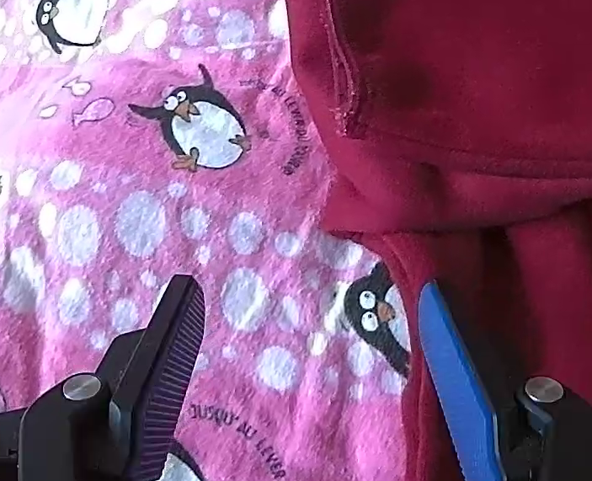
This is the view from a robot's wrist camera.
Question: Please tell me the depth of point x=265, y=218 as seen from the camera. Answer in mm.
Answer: 193

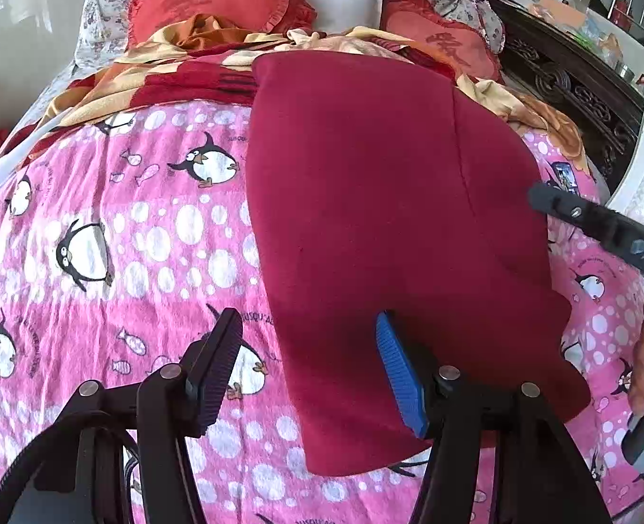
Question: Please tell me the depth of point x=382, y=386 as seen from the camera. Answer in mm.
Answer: 125

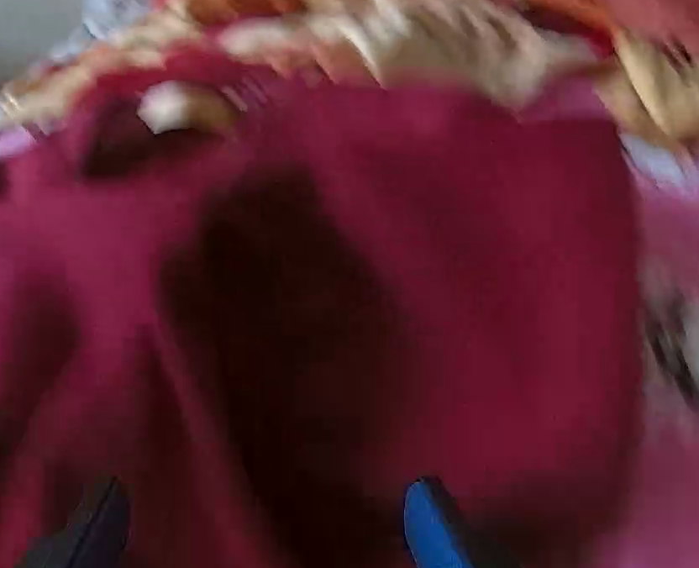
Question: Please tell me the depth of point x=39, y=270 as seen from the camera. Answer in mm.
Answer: 210

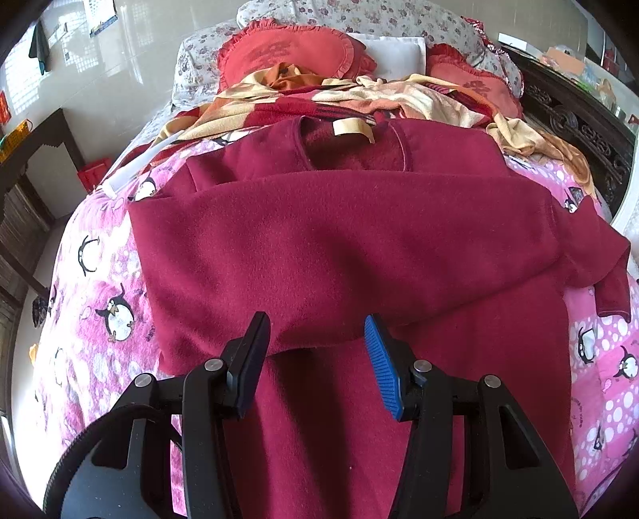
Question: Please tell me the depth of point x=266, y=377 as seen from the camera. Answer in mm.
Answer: 137

